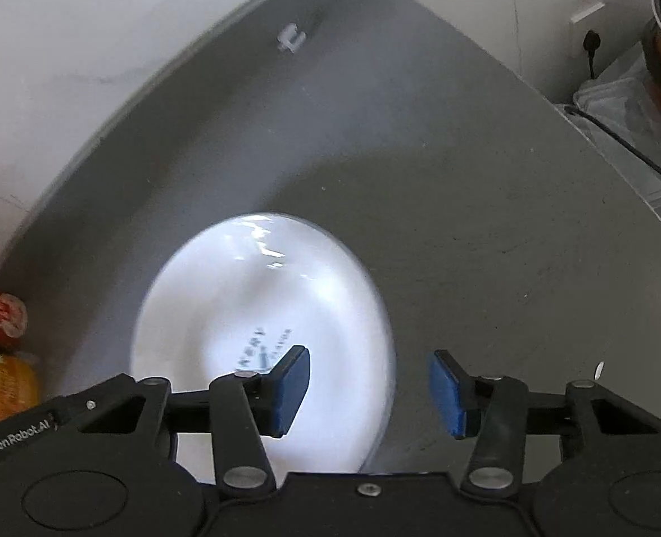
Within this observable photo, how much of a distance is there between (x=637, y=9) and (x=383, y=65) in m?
0.635

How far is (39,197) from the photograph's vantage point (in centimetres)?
34.7

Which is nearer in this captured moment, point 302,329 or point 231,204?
point 302,329

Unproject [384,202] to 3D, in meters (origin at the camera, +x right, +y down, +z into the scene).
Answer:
(0.032, -0.040, 0.246)

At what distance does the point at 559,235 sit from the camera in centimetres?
19.7

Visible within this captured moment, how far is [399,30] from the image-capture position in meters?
0.283

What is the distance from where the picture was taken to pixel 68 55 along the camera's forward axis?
0.259 metres

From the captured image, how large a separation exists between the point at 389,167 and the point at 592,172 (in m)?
0.123

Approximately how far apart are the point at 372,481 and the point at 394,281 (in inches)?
6.94

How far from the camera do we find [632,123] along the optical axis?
0.410 meters

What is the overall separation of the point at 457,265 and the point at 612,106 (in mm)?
423

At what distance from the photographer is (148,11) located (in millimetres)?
266

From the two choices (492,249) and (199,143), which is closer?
(492,249)

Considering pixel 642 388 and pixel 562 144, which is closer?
pixel 642 388

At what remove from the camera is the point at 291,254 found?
0.233 meters

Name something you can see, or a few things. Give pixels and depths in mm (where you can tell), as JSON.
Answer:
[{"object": "black cord", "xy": [654, 166]}, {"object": "small white clip", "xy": [290, 36], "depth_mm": 316}]

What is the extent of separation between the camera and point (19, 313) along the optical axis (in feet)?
1.258

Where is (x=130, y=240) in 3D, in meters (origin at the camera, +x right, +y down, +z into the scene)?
(-0.175, -0.023, 0.335)
